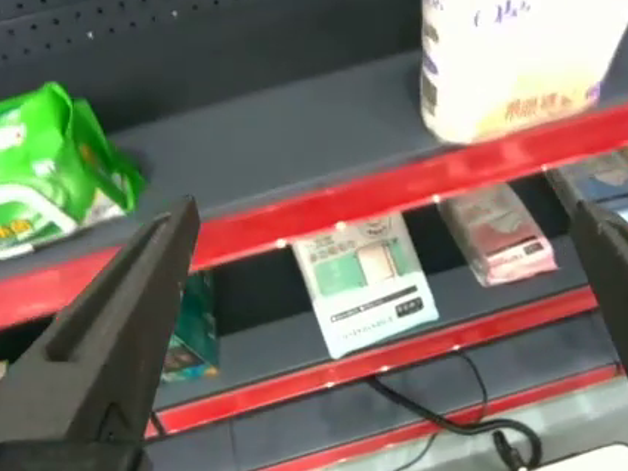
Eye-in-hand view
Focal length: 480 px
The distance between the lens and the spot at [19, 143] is 34.0 cm.
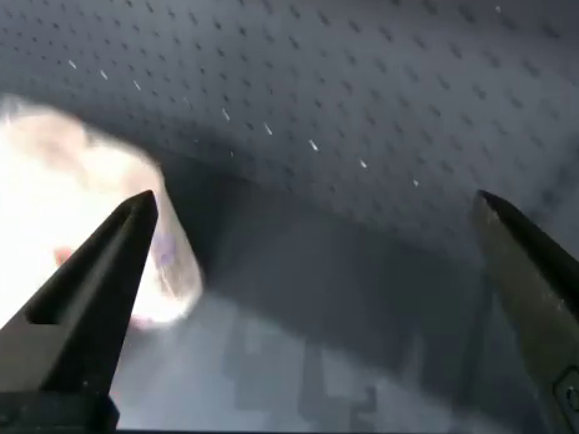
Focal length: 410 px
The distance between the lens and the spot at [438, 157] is 37.2 cm.
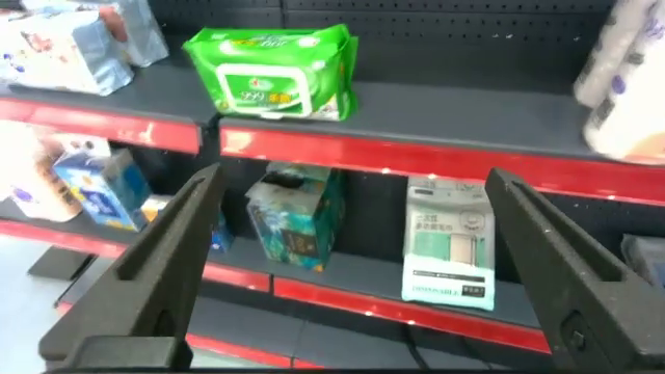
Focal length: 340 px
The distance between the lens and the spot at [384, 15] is 57.9 cm.
